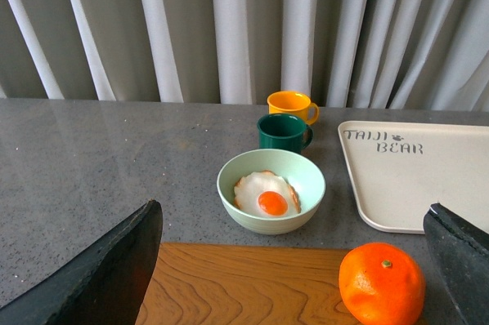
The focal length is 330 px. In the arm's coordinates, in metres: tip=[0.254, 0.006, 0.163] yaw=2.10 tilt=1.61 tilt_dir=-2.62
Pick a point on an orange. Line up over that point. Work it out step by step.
Orange: pixel (382, 287)
Spot straight below the gripper: below the picture
Offset right in the picture ≈ 0.095 m
Offset up in the picture ≈ 0.096 m
Picture right, in the arm's axes = (cos(yaw), sin(yaw)) = (cos(2.10), sin(2.10)) = (-0.505, 0.863)
Picture up, in the arm's axes = (-sin(yaw), cos(yaw)) = (-0.863, -0.505)
Move = offset right × picture right + offset up × picture up = 0.095 × (-0.505, 0.863) + 0.096 × (-0.863, -0.505) = (-0.131, 0.034) m
Goal = tip + move = (0.254, 0.006) + (-0.131, 0.034) = (0.123, 0.040) m
Length of the move = √((-0.131)² + 0.034²) = 0.135 m
Lined up before moving (within 0.02 m)? 0.135 ≥ 0.02, so no
